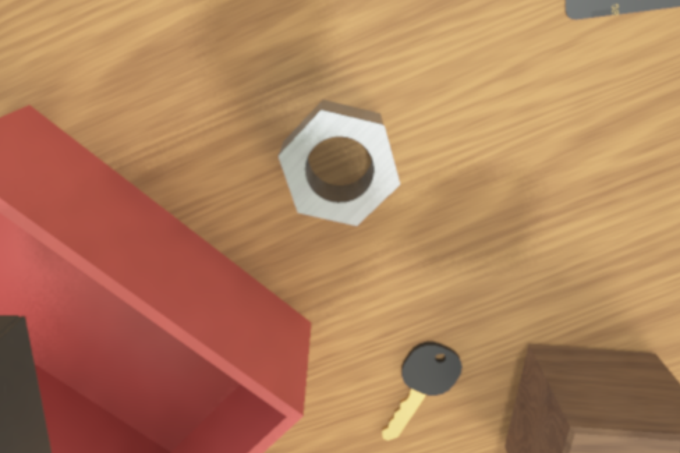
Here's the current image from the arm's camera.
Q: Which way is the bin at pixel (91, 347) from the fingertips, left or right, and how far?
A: 0.097 meters to the left.
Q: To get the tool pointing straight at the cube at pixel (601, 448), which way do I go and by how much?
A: Go 0.072 meters to the right and 0.072 meters down.
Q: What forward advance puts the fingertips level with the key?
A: 0.121 meters more.
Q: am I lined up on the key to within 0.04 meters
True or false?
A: false
